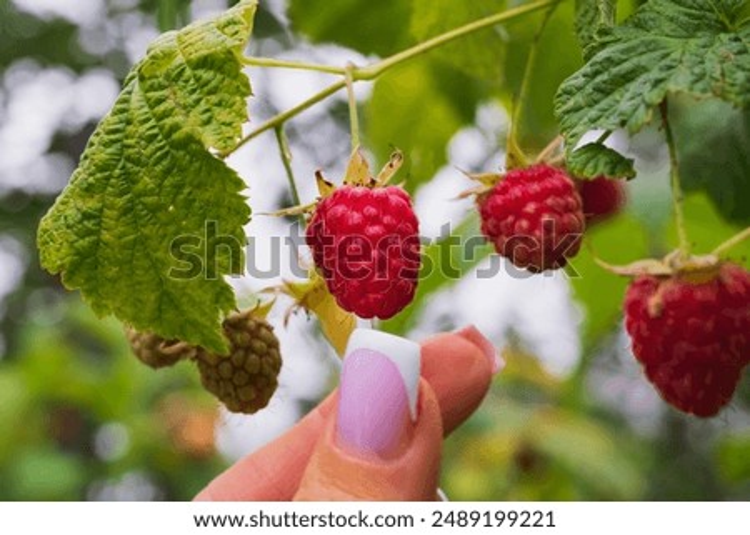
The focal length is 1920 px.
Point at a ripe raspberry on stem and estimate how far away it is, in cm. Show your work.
Pixel: (367, 242)
Edge pixels: (357, 150), (375, 317)
Size in the image = sqrt((375 - 357)**2 + (317 - 150)**2) = 168 px
Real size ~ 2.6 cm
Distance from the camera = focal length * real size / size in the image = 1920 * 2.6 / 168 = 29.7 cm
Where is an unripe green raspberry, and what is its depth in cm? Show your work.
Pixel: (244, 364)
Edge pixels: (232, 410), (250, 310)
Size in the image = sqrt((250 - 232)**2 + (410 - 310)**2) = 102 px
Real size ~ 1.8 cm
Distance from the camera = focal length * real size / size in the image = 1920 * 1.8 / 102 = 33.9 cm
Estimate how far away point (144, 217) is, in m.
0.296
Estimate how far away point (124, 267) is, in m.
0.301
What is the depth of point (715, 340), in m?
0.299
